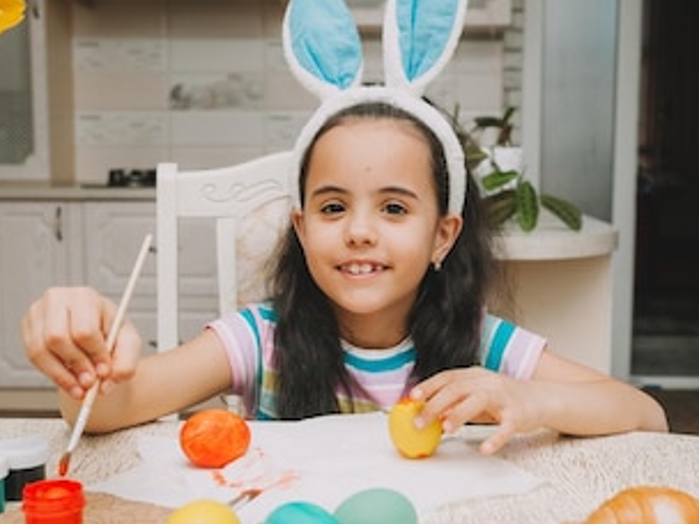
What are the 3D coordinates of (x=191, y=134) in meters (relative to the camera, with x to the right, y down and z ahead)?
(-0.69, -0.56, 4.64)

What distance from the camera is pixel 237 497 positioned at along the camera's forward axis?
2.89ft

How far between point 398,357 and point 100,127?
11.5 feet

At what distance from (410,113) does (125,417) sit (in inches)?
19.7

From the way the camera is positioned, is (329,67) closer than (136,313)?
Yes

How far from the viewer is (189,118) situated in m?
4.63

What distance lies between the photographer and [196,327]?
4.16 m

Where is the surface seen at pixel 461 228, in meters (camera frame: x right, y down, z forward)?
(0.16, -0.05, 1.48)

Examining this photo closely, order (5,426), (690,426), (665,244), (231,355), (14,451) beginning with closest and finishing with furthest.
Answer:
(14,451)
(5,426)
(231,355)
(690,426)
(665,244)

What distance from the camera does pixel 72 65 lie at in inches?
182

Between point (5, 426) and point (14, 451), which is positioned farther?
point (5, 426)

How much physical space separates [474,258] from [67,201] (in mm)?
2911

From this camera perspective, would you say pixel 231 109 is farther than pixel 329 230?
Yes

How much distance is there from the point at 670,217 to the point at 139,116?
4.86 m

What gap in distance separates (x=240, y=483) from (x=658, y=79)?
7853 mm

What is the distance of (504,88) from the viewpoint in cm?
463

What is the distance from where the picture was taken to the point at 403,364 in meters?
1.44

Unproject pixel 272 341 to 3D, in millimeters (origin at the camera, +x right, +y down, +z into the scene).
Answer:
(-105, 109, 1431)

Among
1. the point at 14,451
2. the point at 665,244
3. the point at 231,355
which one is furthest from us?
the point at 665,244

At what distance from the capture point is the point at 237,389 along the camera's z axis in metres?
1.44

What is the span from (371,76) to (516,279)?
2.11 m

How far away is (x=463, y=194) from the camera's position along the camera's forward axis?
140cm

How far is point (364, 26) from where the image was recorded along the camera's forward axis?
14.1 ft
